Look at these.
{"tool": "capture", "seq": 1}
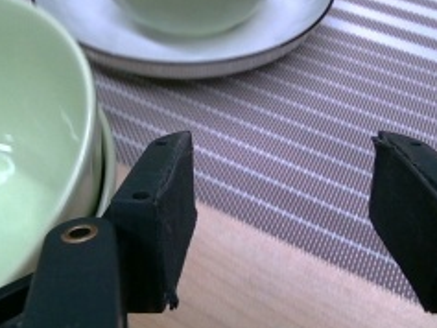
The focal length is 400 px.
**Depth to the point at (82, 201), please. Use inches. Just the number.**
3.7

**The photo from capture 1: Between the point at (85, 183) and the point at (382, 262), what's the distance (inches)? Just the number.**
5.0

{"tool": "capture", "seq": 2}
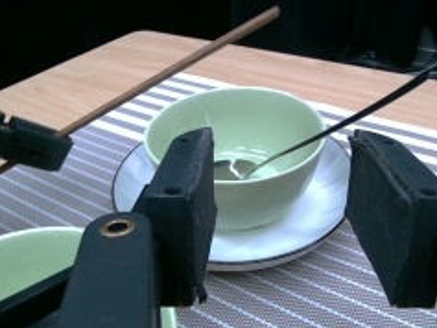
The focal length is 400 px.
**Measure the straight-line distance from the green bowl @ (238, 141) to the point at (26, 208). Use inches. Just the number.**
7.0

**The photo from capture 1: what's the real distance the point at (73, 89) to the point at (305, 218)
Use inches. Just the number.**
4.3

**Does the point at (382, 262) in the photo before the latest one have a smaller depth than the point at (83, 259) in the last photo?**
nope

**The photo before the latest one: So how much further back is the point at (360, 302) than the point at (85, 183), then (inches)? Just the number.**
2.4

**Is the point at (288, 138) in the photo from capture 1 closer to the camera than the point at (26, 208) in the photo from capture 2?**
yep

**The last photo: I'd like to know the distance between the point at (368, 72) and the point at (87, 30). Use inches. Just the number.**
45.1

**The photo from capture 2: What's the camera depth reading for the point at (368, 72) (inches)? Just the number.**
19.6

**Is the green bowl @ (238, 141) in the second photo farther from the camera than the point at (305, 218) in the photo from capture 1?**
yep

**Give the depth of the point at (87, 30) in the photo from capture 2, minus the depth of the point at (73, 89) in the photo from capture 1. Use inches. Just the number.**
49.6

